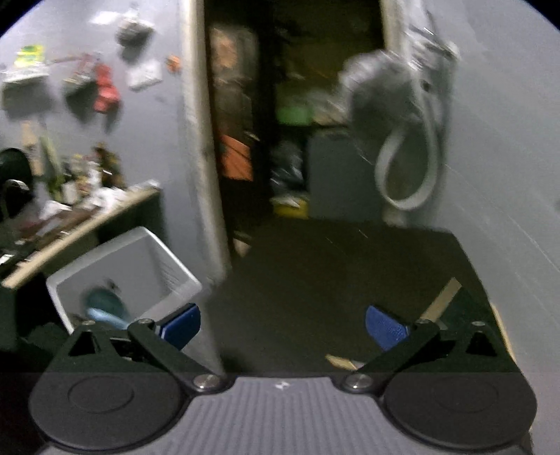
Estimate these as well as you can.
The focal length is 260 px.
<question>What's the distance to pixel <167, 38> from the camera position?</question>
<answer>Estimated at 0.710 meters.</answer>
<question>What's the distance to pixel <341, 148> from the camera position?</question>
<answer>Estimated at 1.119 meters.</answer>
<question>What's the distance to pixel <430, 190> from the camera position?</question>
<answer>Estimated at 0.680 meters.</answer>
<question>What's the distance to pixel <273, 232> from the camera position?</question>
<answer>Estimated at 0.602 meters.</answer>
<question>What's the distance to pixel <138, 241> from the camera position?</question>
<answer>Estimated at 0.229 meters.</answer>
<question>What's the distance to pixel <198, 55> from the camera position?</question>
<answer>Estimated at 0.763 meters.</answer>
